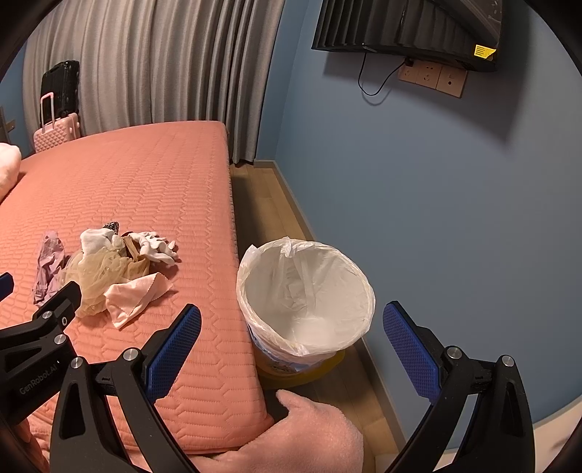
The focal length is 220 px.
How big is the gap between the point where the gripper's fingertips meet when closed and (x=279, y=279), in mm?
346

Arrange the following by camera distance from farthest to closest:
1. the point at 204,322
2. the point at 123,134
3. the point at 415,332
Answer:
the point at 123,134 → the point at 204,322 → the point at 415,332

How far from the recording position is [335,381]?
689 mm

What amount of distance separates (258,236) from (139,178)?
70.6cm

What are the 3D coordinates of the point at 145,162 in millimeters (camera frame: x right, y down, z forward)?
(-491, -271, 610)

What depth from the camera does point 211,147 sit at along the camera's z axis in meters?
0.76

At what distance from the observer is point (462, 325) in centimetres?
39.4

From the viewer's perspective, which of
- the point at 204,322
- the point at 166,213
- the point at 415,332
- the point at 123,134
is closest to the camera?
the point at 415,332

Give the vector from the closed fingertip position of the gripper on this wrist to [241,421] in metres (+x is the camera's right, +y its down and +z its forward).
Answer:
(-0.063, 0.188, 0.082)

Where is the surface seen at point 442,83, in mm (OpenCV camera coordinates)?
(369, -388, 348)

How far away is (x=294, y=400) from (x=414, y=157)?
619mm

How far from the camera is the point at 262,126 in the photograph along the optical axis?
155.6 centimetres

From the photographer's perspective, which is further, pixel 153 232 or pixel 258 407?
pixel 153 232

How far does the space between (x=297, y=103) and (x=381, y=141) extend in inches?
33.57

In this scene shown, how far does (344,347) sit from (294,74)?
1.59m

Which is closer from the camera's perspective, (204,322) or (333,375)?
(204,322)

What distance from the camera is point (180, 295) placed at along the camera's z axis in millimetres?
317

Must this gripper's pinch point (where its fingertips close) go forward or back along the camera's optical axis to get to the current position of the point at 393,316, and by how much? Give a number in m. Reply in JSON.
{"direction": "back", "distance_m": 0.033}

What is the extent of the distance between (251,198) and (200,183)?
864 millimetres

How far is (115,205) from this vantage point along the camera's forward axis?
430 mm

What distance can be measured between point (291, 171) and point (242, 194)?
0.35m

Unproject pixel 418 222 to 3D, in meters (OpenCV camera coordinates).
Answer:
(0.340, -0.055, 0.529)

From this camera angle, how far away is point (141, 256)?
0.29 metres

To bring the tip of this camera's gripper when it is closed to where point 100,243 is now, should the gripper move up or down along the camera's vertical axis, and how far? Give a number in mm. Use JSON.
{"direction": "up", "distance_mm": 36}

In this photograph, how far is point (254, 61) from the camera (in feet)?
3.92

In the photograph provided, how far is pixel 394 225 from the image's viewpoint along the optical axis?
622mm

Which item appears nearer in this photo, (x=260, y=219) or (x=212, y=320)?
(x=212, y=320)
